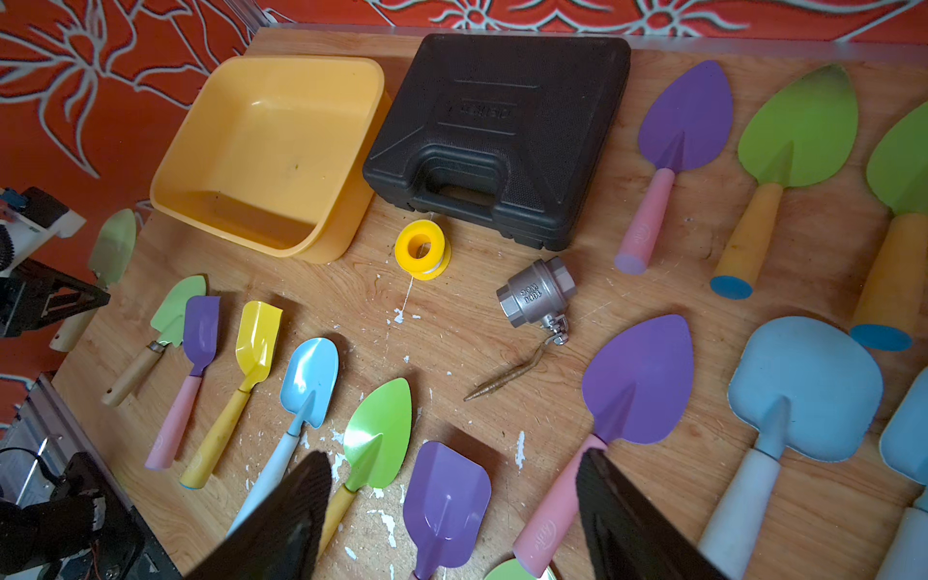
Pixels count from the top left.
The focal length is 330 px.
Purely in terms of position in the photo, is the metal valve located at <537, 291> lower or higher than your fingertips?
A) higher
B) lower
A) higher
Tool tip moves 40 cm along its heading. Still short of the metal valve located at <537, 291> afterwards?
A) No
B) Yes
A) No
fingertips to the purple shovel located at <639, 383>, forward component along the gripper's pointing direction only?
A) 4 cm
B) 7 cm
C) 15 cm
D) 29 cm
C) 15 cm
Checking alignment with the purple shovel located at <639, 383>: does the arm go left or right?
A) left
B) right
B) right
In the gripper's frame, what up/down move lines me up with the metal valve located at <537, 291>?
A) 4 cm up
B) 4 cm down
B) 4 cm down
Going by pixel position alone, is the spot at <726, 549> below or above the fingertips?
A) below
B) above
A) below
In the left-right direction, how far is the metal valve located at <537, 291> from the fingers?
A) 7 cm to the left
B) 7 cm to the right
B) 7 cm to the right
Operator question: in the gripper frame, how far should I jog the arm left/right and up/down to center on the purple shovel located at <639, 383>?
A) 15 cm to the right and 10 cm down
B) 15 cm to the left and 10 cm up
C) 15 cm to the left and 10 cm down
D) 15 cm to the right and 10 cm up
A) 15 cm to the right and 10 cm down
